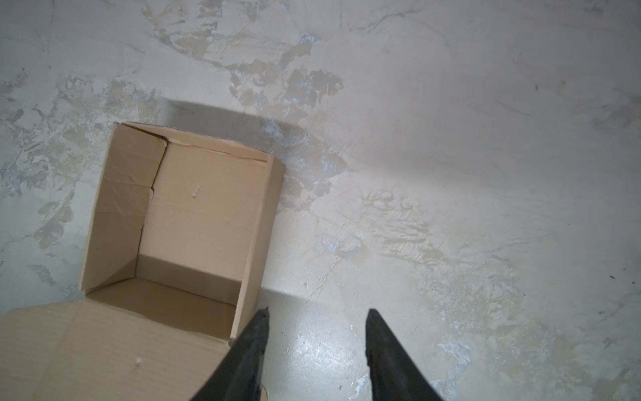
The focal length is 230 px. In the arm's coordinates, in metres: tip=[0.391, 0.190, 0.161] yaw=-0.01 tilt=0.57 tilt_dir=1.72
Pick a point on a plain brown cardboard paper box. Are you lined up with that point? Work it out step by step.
Plain brown cardboard paper box: at (137, 343)
Where the gripper would land: (329, 263)
Error right in the picture ≈ -0.164 m
Error up in the picture ≈ -0.056 m
Picture right, in the arm's axes = (cos(yaw), sin(yaw)) = (cos(-0.01), sin(-0.01)) = (1.000, -0.010)
Picture up, in the arm's axes = (-sin(yaw), cos(yaw)) = (0.010, 1.000)
Move = error right × picture right + error up × picture up = -0.164 × (1.000, -0.010) + (-0.056) × (0.010, 1.000) = (-0.165, -0.054) m
Goal = tip + move = (0.391, 0.190) + (-0.165, -0.054) = (0.226, 0.136) m
Distance to move = √((-0.165)² + (-0.054)²) = 0.174 m
Lined up (within 0.02 m)? 0.174 ≥ 0.02, so no
